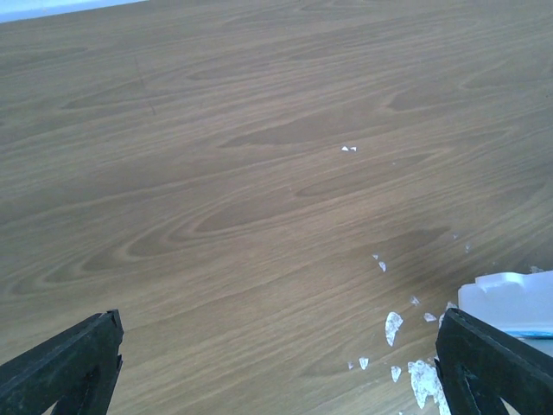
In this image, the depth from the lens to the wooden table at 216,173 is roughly 12.6 in.
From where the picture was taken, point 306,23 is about 16.3 in away.
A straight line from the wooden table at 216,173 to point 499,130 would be 12.9 in long.
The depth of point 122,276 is 10.8 in.
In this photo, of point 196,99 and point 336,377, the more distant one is point 196,99.
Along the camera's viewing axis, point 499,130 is 15.2 in out.
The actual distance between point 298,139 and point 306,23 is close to 6.7 in.
